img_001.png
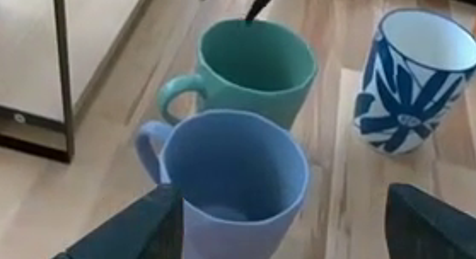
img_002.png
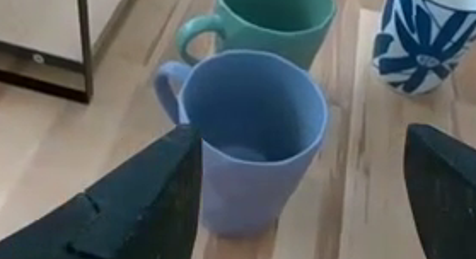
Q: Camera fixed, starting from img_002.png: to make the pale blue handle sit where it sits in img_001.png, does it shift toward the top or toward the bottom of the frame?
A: toward the bottom
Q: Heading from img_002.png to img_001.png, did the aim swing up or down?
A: up
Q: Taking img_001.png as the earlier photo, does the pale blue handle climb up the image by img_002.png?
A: yes
